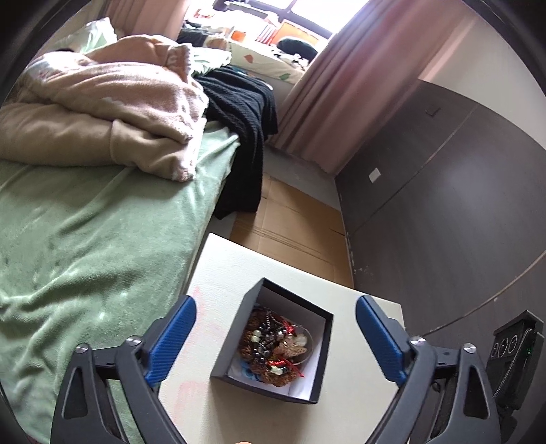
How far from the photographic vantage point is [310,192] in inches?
54.55

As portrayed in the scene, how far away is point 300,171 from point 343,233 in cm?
55.4

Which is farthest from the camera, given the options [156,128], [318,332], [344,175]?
[344,175]

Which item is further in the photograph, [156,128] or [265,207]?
[265,207]

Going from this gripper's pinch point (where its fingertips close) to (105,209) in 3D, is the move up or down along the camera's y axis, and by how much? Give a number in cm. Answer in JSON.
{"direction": "up", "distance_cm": 7.4}

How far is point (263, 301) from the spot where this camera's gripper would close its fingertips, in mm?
123

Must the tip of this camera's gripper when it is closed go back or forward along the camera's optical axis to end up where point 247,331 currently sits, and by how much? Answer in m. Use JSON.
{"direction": "forward", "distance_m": 0.074}

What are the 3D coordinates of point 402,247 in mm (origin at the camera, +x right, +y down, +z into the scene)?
(585, 45, 839)

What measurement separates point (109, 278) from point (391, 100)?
1671mm

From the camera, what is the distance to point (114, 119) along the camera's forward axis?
22.3cm

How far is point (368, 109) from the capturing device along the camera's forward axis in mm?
1145

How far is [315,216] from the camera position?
124.3 centimetres

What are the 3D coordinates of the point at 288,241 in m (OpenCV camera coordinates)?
(0.068, 0.021, 1.016)

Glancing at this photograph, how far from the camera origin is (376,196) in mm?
1133

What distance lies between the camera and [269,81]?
1.17m

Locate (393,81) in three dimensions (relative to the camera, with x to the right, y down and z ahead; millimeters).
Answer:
(797, -1050, 948)

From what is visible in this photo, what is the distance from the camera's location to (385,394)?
0.25 m

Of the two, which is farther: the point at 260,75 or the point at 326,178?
the point at 326,178

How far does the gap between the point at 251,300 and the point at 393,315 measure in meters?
0.34

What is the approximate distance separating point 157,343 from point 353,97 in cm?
155.1

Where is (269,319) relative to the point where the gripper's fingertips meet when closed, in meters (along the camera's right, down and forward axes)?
(-0.005, 0.058, 0.093)

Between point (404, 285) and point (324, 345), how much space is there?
0.73 metres

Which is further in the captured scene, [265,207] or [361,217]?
[361,217]

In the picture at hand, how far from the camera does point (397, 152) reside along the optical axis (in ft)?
3.42

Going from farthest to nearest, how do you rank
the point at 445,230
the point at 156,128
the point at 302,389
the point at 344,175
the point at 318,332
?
the point at 344,175
the point at 445,230
the point at 156,128
the point at 318,332
the point at 302,389

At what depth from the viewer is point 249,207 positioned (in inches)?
37.42

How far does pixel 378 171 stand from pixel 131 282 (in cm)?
136.8
